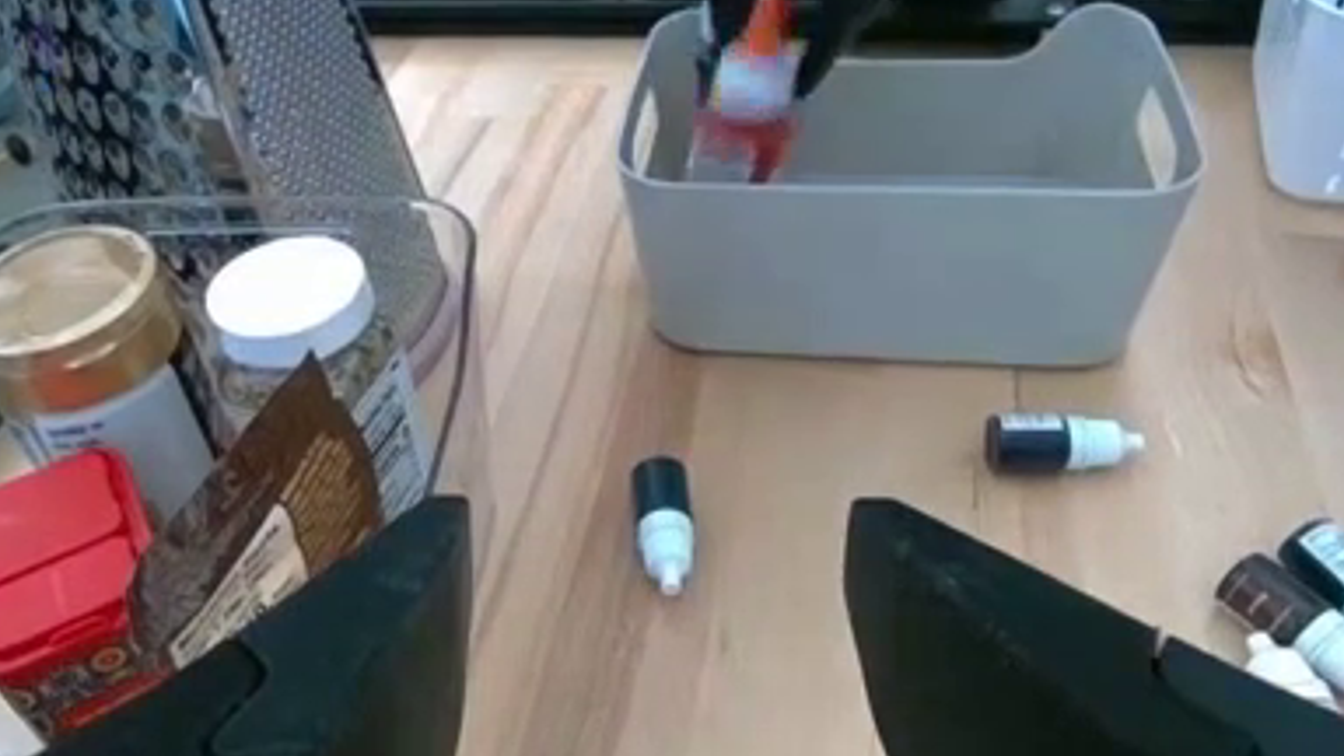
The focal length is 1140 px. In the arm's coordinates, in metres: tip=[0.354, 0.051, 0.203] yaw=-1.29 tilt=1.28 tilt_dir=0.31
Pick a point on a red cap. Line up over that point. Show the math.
Red cap: at (764, 29)
Where the gripper would land: below the picture
Error right in the picture ~ 0.049 m
Error up in the picture ~ 0.281 m
Picture right, in the arm's axes = (cos(yaw), sin(yaw)) = (cos(-1.29), sin(-1.29)) = (0.277, -0.961)
Picture up, in the arm's axes = (-sin(yaw), cos(yaw)) = (0.961, 0.277)
Move = error right * picture right + error up * picture up = 0.049 * (0.277, -0.961) + 0.281 * (0.961, 0.277) = (0.284, 0.031) m
Target = tip + move = (0.354, 0.051) + (0.284, 0.031) = (0.638, 0.082) m
Length of the move = sqrt(0.284**2 + 0.031**2) = 0.286 m
Lined up before moving (within 0.02 m)? 0.286 >= 0.02, so no
